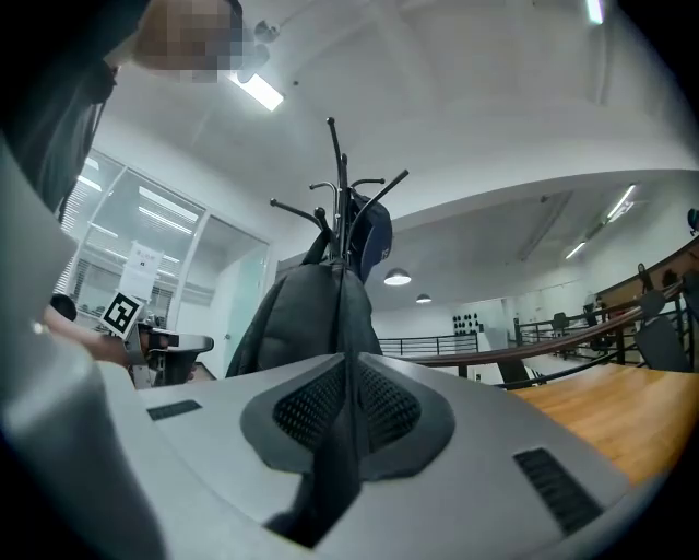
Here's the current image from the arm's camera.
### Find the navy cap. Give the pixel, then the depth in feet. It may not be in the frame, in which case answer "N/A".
(375,242), 1.3 feet

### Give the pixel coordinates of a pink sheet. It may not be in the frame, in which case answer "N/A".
N/A

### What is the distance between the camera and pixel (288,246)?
Roughly 7.4 feet.

